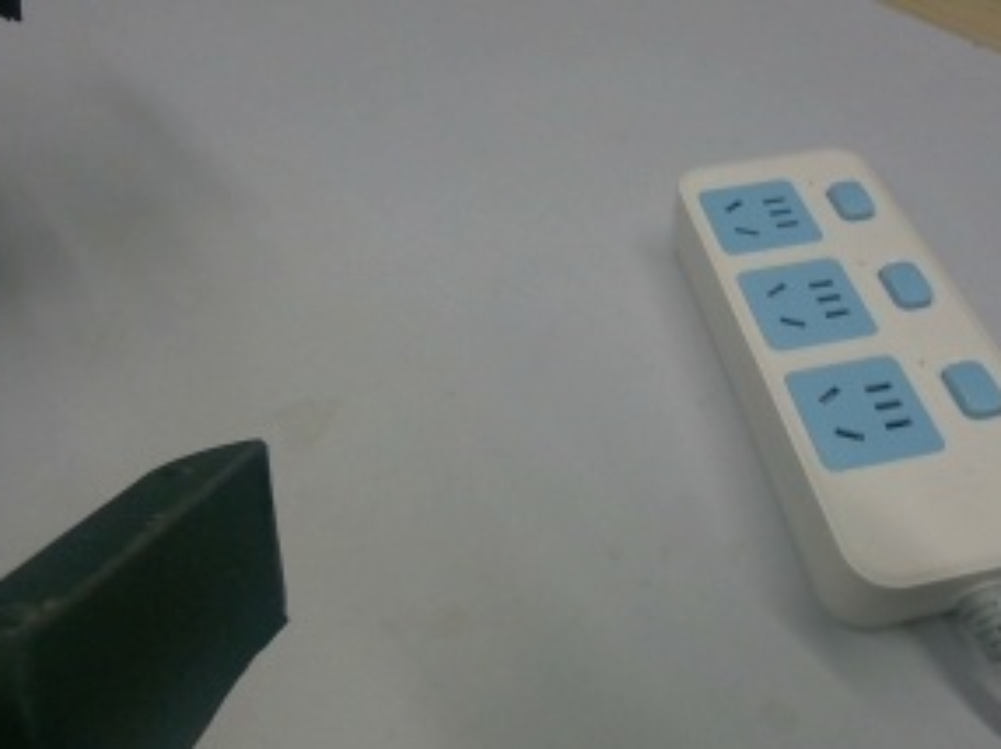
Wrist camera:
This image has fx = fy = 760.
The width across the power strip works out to 7.3 centimeters.
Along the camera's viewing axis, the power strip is 21.9 centimeters out.
